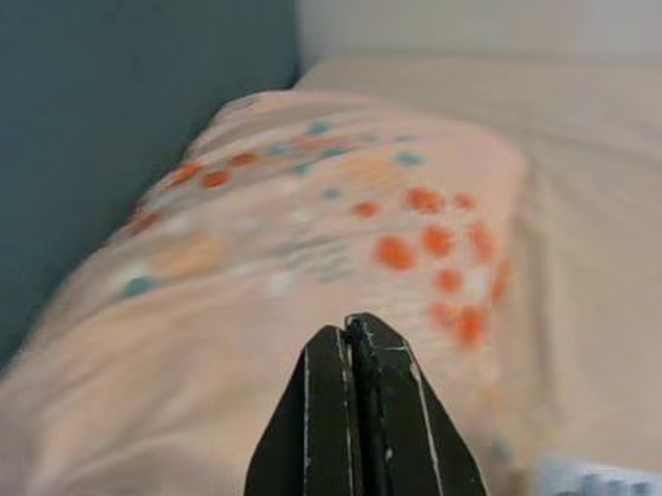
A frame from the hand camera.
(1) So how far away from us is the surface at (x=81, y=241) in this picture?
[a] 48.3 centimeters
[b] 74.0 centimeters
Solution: [a] 48.3 centimeters
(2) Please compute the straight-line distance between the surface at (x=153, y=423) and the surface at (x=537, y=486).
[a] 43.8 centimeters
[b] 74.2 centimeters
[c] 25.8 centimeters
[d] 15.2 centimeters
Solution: [c] 25.8 centimeters
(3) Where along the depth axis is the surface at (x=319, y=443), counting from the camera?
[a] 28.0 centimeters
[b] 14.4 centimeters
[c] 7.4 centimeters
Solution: [c] 7.4 centimeters
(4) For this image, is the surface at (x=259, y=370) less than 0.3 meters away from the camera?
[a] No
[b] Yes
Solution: [a] No
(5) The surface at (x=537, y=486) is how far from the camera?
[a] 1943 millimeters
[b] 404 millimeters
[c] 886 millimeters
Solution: [b] 404 millimeters
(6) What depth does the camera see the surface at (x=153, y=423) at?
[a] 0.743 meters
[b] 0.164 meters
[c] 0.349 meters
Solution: [c] 0.349 meters
